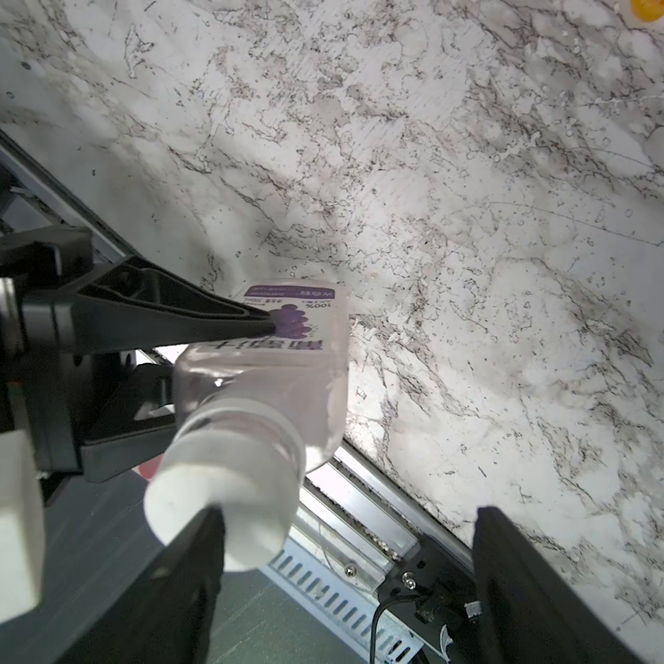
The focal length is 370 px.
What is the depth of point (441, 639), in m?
0.334
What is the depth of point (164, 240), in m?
0.278
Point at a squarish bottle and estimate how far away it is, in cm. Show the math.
Pixel: (274, 368)
Edges: (174, 403), (340, 441)
Size in the image = √((340 - 174)² + (441 - 403)²) = 170 px
Real size ≈ 7.6 cm
Distance = focal length · real size / size in the image = 370 · 7.6 / 170 = 16.5 cm
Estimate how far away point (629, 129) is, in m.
0.276
